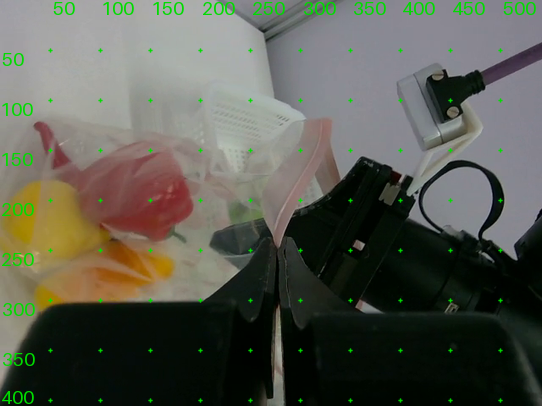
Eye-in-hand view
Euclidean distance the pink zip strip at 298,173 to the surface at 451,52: 0.562 meters
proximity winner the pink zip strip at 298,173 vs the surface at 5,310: the pink zip strip at 298,173
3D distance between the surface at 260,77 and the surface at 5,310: 0.582 meters
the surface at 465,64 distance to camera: 0.557 meters
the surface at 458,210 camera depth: 0.565 meters
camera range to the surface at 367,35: 0.654 meters
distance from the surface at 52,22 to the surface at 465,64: 0.605 meters
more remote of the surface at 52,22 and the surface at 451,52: the surface at 451,52
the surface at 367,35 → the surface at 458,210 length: 0.382 meters
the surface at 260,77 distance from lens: 0.694 meters
